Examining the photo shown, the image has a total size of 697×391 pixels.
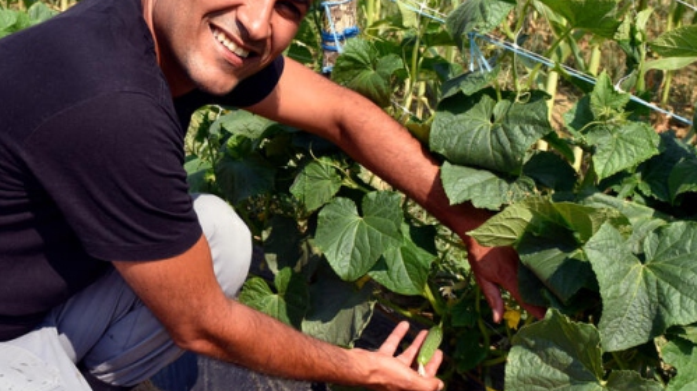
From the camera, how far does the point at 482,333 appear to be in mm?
2383

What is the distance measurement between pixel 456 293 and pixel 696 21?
8.00 ft

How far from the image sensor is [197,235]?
1.84m

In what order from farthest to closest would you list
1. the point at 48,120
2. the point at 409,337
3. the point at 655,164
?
the point at 409,337 → the point at 655,164 → the point at 48,120

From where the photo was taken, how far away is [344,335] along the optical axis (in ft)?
7.69

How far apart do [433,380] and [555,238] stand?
0.41 metres

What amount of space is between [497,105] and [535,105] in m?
0.10

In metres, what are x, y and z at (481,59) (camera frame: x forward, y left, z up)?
(2.23, -0.28, 0.29)

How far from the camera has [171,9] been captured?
1864mm

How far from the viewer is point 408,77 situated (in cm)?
251

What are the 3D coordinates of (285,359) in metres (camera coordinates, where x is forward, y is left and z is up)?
(1.97, 0.12, -0.32)

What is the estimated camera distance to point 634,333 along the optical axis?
71.1 inches

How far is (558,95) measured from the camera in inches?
187

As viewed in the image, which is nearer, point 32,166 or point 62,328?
point 32,166

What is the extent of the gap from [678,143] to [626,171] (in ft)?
0.42

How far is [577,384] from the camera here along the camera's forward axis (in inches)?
73.1

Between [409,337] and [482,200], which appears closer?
[482,200]

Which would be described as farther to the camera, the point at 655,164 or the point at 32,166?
the point at 655,164

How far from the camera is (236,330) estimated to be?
1.91 metres

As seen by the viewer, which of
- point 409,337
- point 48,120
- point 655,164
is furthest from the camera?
point 409,337

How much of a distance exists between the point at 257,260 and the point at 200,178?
11.3 inches

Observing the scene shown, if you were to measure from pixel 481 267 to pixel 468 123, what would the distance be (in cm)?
31
